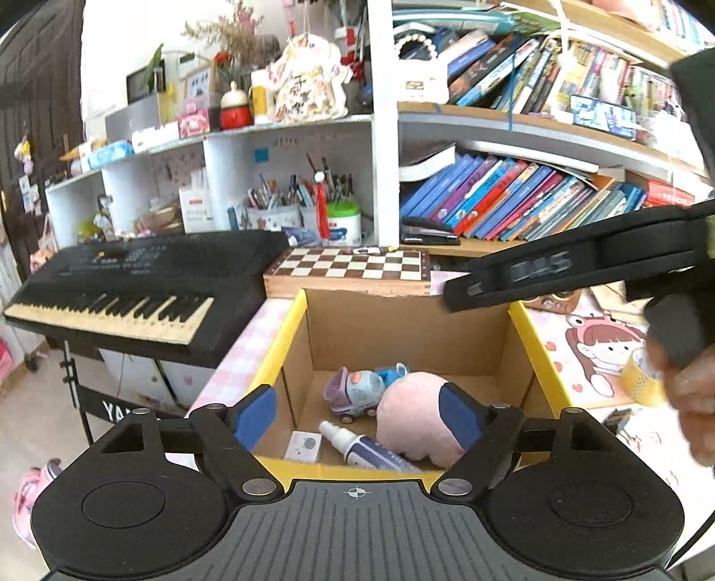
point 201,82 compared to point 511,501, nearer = point 511,501
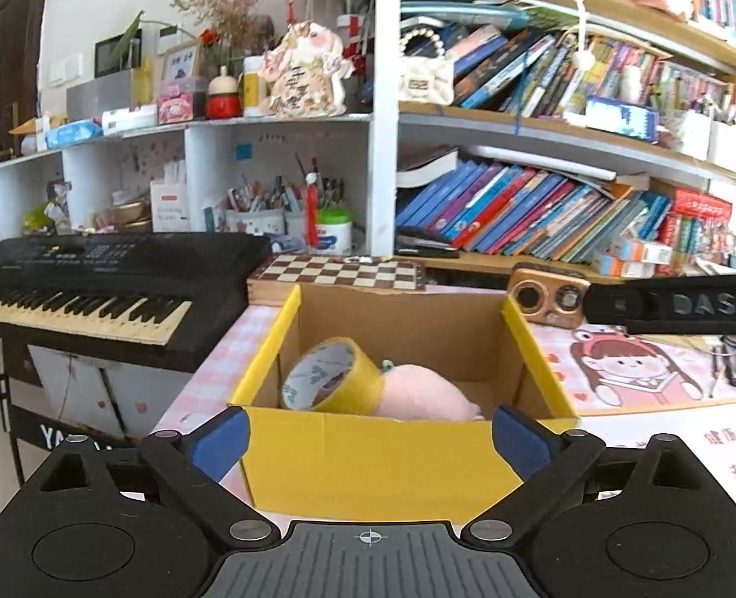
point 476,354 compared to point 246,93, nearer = point 476,354
